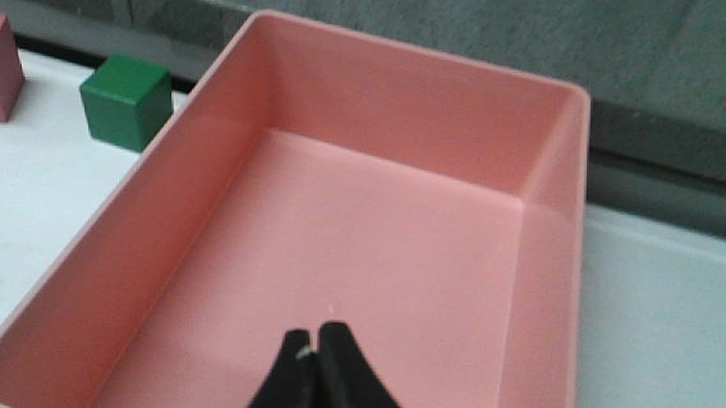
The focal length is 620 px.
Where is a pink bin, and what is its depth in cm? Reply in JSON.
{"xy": [381, 186], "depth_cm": 47.3}
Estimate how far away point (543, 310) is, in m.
0.34
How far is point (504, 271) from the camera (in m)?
0.42
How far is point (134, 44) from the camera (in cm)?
51.8
